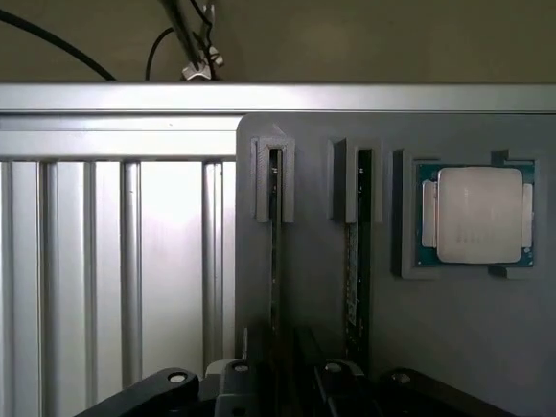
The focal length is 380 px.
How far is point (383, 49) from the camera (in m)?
1.050
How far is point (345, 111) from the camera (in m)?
0.180
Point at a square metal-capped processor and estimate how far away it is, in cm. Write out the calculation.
Pixel: (480, 198)
Edges: (479, 263), (480, 167)
Apparent size = sqrt((480 - 479)^2 + (263 - 167)^2) = 96 px
Physical size: about 4.2 cm
Distance = focal length * physical size / apparent size = 380 * 4.2 / 96 = 16.6 cm
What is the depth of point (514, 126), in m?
0.177
